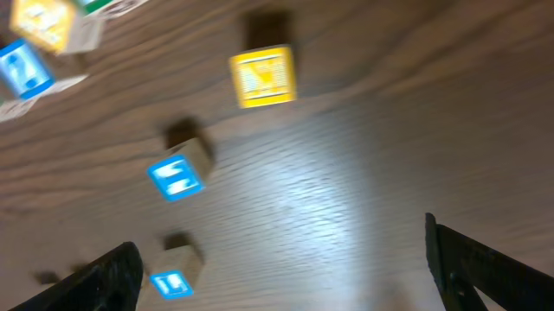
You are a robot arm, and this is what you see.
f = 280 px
is the blue-faced cube at (177, 174) down or up from the wooden cube at (48, 22) in the photo? one word answer
down

In the image, going from the yellow cube at (262, 67) to the blue-faced cube at (177, 174), is the direction up or down?
down

Alignment check: must the blue-faced cube at (177, 174) move left or right in the picture to be in line with the fixed gripper?
right

